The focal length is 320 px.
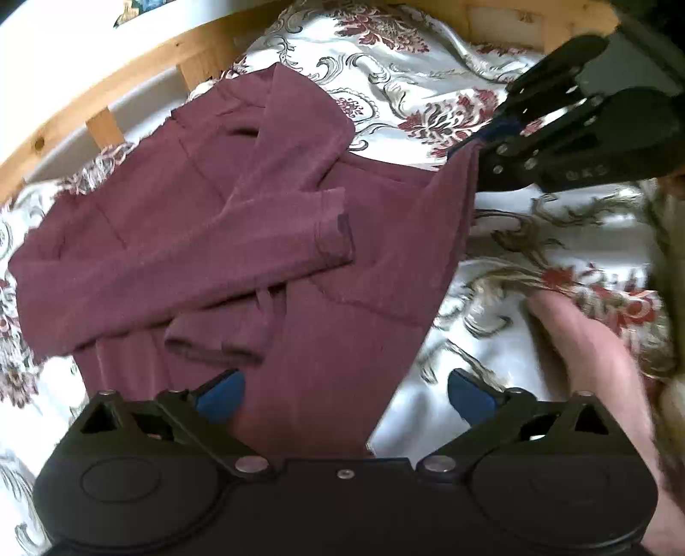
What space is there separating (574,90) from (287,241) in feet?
0.69

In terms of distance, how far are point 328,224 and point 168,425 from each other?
0.558 feet

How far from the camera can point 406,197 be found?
0.817ft

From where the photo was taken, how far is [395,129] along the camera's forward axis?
320mm

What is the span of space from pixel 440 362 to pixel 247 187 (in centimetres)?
22.8

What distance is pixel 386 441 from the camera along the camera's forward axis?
0.16 meters

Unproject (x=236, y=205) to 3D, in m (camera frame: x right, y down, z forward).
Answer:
(-0.091, -0.074, 0.247)

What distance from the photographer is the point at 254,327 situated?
0.20 metres

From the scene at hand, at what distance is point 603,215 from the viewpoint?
0.19 m

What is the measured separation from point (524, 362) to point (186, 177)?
0.35 m

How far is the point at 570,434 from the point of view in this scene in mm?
60

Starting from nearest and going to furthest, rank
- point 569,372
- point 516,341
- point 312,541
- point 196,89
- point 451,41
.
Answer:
point 312,541 < point 569,372 < point 516,341 < point 451,41 < point 196,89

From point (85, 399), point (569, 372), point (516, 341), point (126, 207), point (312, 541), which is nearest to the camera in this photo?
point (312, 541)

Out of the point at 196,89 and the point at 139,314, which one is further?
the point at 196,89

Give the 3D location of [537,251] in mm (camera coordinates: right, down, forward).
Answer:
(128, -29, 187)

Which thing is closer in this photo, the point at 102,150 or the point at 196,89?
the point at 102,150

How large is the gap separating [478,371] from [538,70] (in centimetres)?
18.9

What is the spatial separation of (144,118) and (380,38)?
410mm

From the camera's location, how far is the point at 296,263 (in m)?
0.21

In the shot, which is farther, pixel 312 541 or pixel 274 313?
pixel 274 313

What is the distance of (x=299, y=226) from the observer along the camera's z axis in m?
0.23

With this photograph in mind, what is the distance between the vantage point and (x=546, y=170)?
11.5cm

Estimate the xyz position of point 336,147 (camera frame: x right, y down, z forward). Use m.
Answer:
(-0.011, -0.151, 0.304)
